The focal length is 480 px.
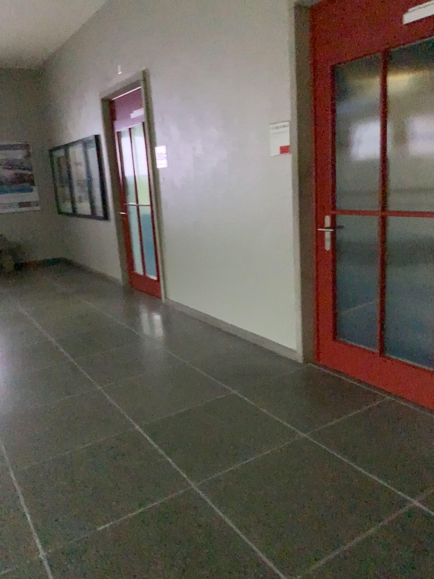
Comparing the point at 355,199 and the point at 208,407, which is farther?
the point at 355,199

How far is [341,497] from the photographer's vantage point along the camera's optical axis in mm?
2061

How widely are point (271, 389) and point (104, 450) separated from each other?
1.14 metres

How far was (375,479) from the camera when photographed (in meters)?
2.16

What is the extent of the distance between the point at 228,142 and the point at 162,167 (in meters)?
1.27

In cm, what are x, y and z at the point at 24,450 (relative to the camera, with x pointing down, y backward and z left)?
(91, -261, 104)

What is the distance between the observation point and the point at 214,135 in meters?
4.04

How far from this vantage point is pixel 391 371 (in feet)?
9.69

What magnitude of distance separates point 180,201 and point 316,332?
6.84ft

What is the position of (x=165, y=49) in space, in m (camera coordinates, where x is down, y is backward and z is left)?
(-2.22, -4.55, 0.49)

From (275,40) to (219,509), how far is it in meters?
2.88

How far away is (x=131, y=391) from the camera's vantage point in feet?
10.6

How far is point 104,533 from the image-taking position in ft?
6.36

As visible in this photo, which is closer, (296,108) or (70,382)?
(296,108)

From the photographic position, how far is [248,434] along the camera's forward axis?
261 centimetres

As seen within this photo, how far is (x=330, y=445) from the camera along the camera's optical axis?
8.02 feet

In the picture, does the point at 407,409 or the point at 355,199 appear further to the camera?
the point at 355,199

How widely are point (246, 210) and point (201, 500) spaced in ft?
7.68

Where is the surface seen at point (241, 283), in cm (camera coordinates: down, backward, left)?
(0, -408, -22)

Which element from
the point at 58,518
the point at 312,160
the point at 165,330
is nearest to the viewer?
the point at 58,518

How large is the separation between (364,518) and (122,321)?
333 cm

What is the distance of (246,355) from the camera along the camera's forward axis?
148 inches

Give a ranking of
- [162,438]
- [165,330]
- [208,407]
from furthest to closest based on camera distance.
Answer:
[165,330]
[208,407]
[162,438]
